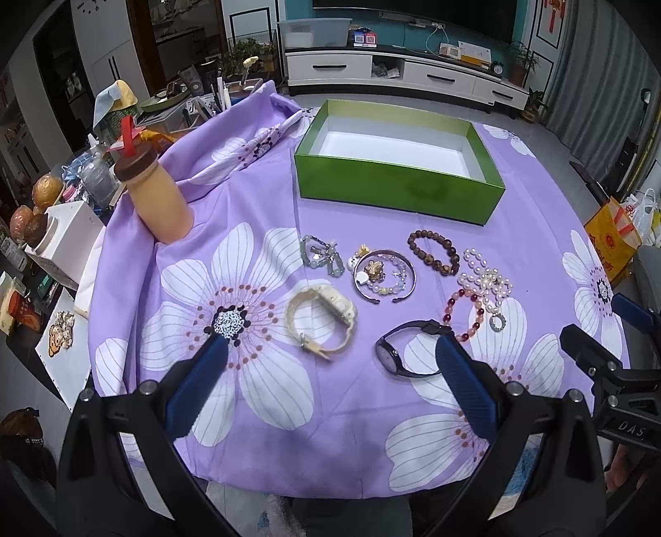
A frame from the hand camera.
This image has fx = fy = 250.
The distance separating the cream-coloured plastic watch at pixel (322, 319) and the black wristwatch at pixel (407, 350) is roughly 9 centimeters.
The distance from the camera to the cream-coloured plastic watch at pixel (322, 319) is 25 centimeters.
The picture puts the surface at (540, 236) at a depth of 31 centimeters.
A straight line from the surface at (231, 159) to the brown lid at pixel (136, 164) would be 17 centimeters long.
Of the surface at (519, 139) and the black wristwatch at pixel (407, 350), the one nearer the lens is the black wristwatch at pixel (407, 350).
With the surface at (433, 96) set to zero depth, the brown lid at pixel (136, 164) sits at -135 centimeters.
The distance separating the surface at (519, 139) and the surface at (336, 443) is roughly 79 centimeters.
